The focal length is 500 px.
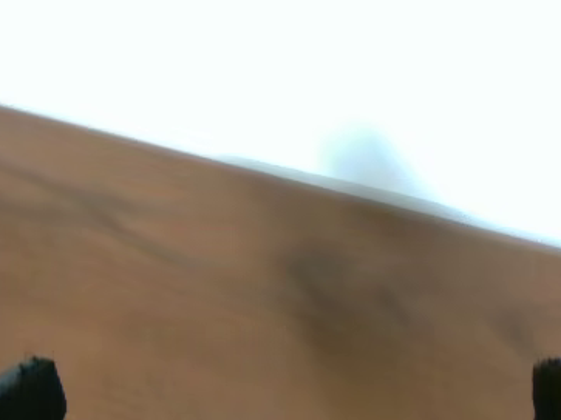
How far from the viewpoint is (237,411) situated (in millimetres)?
390

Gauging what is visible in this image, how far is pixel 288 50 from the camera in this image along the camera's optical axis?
405 millimetres

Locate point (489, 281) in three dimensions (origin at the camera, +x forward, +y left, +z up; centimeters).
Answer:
(45.7, -19.2, -6.6)

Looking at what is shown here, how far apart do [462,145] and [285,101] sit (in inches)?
6.33

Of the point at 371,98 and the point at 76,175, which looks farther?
the point at 76,175

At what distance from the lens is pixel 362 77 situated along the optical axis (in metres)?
0.405

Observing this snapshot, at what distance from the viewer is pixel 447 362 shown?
41.6 centimetres

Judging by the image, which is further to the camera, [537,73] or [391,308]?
[391,308]

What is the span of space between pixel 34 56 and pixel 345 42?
313mm

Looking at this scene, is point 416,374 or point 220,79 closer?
point 416,374

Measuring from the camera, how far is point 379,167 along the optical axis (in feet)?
1.588

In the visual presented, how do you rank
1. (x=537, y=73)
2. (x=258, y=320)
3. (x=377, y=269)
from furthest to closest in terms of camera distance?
(x=377, y=269)
(x=258, y=320)
(x=537, y=73)

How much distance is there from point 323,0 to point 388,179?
0.643 feet

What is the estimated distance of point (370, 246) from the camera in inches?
18.78

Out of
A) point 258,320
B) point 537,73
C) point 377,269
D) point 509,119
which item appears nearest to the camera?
point 537,73

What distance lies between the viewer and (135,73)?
47.5 centimetres

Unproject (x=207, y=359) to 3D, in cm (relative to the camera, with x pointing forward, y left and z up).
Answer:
(41.4, 5.9, -12.2)

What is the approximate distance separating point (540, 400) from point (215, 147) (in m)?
0.466

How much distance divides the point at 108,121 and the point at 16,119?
10.9 centimetres

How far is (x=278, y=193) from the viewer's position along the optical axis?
509mm

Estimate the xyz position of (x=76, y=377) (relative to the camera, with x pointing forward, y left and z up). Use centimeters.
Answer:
(40.2, 16.3, -13.4)

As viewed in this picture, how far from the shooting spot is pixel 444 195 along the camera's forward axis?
0.492 metres

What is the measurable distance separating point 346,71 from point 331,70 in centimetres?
1.3
